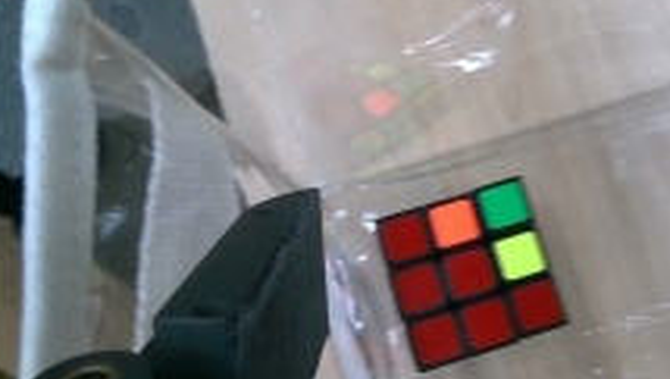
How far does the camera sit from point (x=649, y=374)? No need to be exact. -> The camera is 26 centimetres from point (x=649, y=374).
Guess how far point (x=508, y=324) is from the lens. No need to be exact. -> 23 centimetres from the camera.
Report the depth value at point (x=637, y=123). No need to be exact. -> I'd say 28 centimetres.
